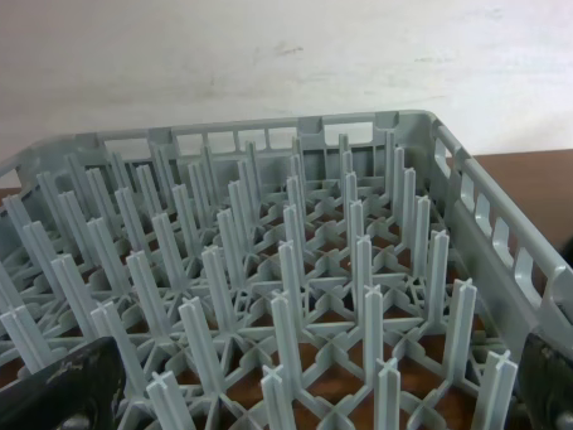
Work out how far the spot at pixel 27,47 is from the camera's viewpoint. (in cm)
That's 58cm.
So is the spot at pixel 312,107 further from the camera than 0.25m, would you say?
Yes
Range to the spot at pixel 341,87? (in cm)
The camera is 57cm from the spot at pixel 341,87.
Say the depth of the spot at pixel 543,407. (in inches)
Somewhere near 3in.
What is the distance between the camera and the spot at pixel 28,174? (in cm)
Approximately 50cm.
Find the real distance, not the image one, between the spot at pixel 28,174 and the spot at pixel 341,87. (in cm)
Approximately 41cm.
